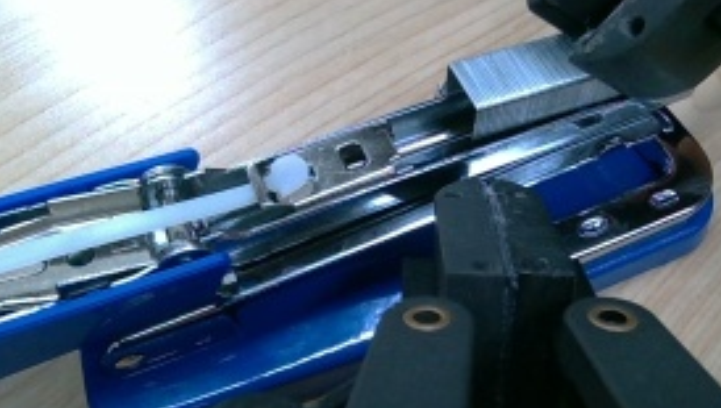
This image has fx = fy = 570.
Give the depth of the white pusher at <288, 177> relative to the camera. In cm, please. 9.8 cm
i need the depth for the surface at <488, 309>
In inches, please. 2.4 in
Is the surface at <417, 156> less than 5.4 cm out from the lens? No
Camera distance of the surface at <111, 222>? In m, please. 0.095 m
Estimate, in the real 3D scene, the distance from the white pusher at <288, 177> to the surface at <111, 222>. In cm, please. 2.8 cm
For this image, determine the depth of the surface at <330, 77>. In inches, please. 6.3 in
